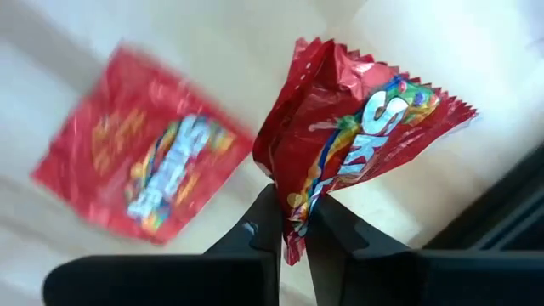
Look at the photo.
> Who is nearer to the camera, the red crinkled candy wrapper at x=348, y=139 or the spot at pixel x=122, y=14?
the red crinkled candy wrapper at x=348, y=139
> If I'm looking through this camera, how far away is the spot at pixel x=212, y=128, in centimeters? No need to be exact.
14 cm
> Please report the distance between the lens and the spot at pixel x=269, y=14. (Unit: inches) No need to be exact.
5 in
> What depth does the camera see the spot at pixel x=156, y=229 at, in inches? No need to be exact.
6 in
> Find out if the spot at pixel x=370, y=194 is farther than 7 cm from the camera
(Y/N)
Y
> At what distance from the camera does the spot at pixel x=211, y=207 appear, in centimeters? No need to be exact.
15 cm
